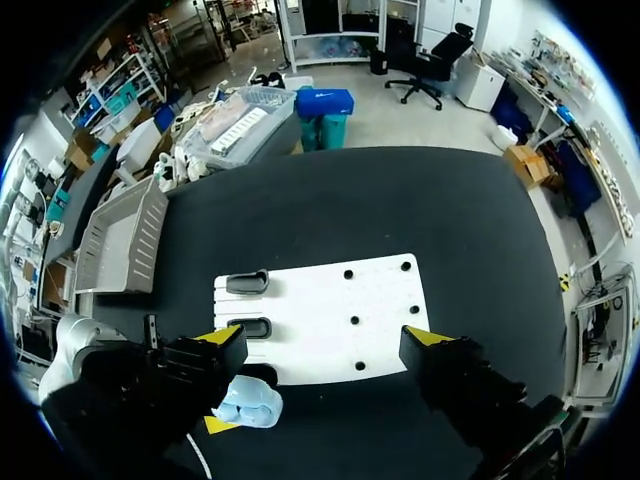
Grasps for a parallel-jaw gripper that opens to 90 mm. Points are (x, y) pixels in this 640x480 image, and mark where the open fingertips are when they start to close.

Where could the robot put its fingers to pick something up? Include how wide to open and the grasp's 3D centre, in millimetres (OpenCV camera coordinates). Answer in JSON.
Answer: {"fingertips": [[252, 268], [252, 303]], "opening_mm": 50, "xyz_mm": [-99, 48, 278]}

